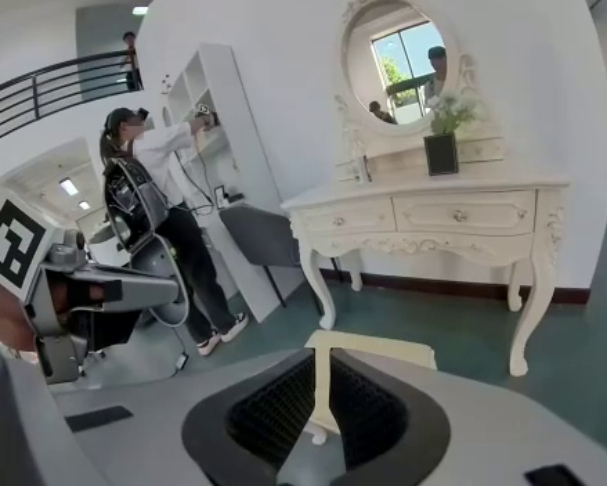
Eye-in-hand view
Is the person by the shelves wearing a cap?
Yes, the person by the shelves is wearing a dark cap.
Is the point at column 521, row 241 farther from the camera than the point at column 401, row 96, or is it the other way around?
the point at column 401, row 96
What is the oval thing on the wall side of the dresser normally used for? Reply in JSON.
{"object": "mirror", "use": "seeing one's reflection"}
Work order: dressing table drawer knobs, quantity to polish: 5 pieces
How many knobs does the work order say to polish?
The work order says to polish 5 pieces.
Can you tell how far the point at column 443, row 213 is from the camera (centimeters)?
50.2 cm
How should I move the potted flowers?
Hold the dark pot firmly from the sides and keep it upright, without pulling on the flowers.
